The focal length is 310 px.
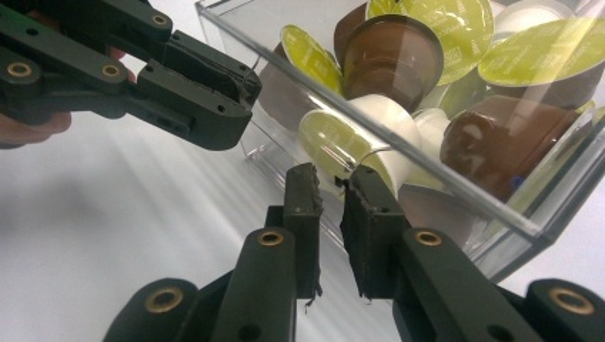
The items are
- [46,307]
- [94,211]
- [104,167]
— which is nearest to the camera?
[46,307]

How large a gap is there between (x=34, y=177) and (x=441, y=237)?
0.288 metres

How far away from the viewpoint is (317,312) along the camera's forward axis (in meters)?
0.163

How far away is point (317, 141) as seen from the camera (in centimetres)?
10.9

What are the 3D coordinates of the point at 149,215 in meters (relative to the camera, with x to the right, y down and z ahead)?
(-0.102, 0.030, 0.207)

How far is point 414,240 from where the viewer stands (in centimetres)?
6.6

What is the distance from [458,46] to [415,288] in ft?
0.414

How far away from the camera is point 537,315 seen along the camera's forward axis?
2.05 inches

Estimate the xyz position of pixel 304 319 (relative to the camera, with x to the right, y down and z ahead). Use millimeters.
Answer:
(2, 78, 162)

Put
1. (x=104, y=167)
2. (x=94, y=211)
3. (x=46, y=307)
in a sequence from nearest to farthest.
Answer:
(x=46, y=307), (x=94, y=211), (x=104, y=167)

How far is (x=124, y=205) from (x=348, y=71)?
175 mm

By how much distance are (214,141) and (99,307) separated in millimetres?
133

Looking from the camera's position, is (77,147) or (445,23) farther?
(77,147)

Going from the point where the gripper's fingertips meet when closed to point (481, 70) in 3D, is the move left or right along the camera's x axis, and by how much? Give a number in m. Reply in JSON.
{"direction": "right", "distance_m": 0.071}

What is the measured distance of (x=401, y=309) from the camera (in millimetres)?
72

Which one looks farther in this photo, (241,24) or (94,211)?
(94,211)

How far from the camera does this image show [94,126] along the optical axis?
0.868ft

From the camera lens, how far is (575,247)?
173mm

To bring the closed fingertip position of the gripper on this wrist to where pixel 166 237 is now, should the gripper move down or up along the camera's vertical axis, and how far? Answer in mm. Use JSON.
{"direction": "down", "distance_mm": 33}

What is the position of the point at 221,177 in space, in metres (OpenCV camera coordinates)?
(-0.057, 0.004, 0.221)

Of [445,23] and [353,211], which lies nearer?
[353,211]

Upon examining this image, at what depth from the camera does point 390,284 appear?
2.96 inches

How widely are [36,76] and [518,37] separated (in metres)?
0.179

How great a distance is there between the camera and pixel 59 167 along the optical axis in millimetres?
239

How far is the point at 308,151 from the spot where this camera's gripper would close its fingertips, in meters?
0.017

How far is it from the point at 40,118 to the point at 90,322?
0.123 meters

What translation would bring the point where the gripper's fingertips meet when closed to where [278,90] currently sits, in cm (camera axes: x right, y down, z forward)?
(-1.7, -3.8, 0.2)
